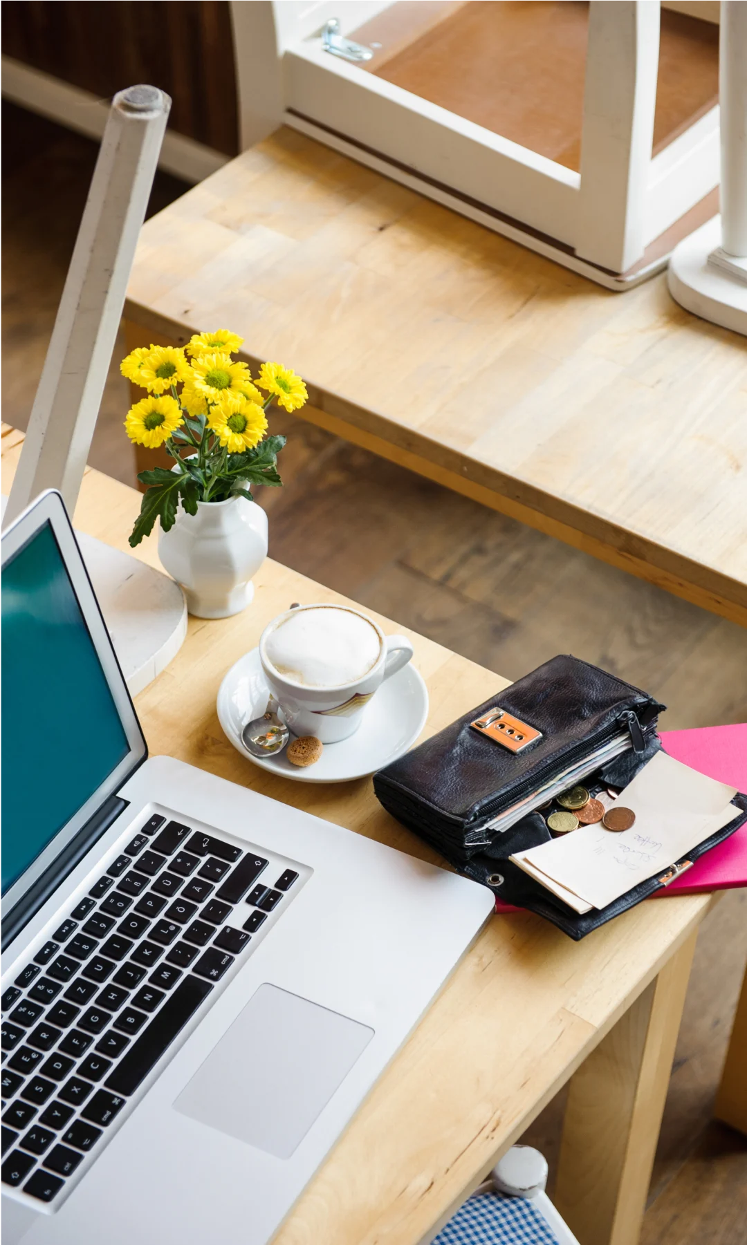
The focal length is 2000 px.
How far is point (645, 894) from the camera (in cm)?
120.2
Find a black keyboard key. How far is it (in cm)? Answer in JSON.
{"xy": [157, 1036], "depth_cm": 113.8}
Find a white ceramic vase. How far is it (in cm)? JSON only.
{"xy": [216, 554], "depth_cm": 132.3}
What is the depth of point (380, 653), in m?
1.260
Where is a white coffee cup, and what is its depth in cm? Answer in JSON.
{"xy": [330, 695], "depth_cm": 124.4}
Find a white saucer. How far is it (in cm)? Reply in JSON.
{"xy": [342, 756], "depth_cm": 128.5}
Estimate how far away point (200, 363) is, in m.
1.276
